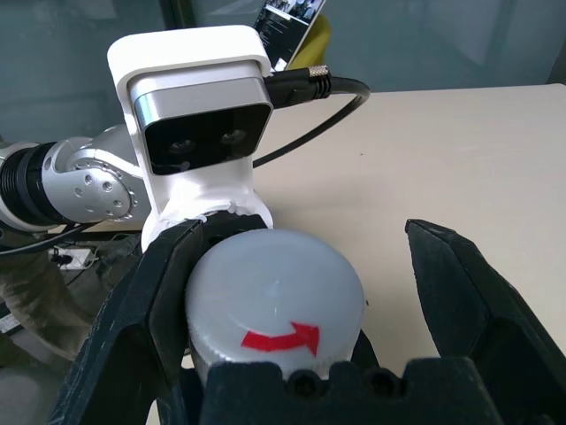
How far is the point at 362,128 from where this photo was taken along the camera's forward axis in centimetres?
54.4

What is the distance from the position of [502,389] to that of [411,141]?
0.470m

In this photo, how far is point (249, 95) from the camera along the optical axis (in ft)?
0.406

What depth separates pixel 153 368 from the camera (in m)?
0.080

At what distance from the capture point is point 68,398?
0.061m

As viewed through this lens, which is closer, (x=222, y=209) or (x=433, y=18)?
(x=222, y=209)

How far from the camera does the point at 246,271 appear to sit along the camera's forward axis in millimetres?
101

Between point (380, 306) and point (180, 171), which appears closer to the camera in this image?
point (180, 171)

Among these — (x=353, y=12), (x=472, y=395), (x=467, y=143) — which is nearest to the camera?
(x=472, y=395)

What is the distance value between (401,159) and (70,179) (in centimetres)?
38.7

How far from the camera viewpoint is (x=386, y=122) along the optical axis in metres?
0.556

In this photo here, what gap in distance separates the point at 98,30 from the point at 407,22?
1002mm

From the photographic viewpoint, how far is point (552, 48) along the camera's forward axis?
1168mm

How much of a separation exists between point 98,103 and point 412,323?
1.374 metres

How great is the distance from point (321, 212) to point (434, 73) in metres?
1.061

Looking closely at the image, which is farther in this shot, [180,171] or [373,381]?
[180,171]

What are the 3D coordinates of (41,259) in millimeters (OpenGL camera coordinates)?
(-545, -112, -801)

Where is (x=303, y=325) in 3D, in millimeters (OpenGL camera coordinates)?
(7, -30, -91)

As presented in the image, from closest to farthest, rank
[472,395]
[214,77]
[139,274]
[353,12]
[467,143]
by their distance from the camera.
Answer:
1. [472,395]
2. [139,274]
3. [214,77]
4. [467,143]
5. [353,12]

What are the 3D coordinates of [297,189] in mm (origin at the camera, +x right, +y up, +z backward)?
(25, 26, -421)

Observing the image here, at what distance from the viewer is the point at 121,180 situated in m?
0.200

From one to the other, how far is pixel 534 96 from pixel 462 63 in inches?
26.49

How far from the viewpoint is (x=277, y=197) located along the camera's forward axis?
0.412m
